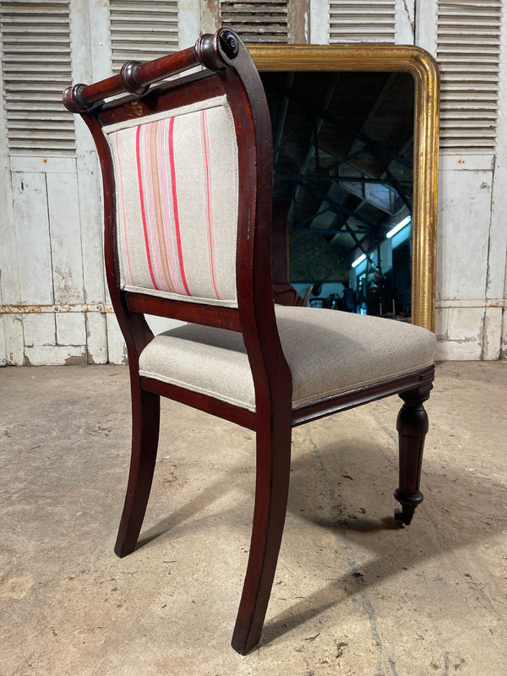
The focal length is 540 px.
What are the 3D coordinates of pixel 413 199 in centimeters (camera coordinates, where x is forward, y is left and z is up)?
(309, -92, 79)

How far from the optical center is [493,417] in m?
2.23

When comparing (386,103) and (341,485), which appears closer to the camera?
(341,485)

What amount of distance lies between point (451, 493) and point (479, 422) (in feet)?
2.30

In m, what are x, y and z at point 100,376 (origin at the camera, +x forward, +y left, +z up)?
(2.95, 0.83, -0.21)

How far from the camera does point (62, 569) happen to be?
122cm

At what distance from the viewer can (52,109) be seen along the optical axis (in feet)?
10.0

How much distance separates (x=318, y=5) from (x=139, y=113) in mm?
2432

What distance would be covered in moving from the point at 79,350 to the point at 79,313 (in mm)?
216

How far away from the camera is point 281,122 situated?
3.43 metres

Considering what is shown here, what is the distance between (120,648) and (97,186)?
2.64 metres

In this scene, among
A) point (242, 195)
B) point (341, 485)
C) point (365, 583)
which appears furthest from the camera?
point (341, 485)

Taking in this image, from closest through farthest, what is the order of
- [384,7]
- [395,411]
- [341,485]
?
1. [341,485]
2. [395,411]
3. [384,7]

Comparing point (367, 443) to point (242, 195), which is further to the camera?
point (367, 443)

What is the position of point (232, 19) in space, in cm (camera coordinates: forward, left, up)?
(293, 11, 173)

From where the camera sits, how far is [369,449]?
189cm

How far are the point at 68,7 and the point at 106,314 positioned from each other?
1.69 metres

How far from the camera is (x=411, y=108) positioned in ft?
10.4

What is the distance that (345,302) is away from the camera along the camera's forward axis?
3.82m

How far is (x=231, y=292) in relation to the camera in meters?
0.88

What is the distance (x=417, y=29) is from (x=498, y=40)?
0.48 m

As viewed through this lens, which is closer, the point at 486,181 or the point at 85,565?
the point at 85,565

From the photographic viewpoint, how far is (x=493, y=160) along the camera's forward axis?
312cm
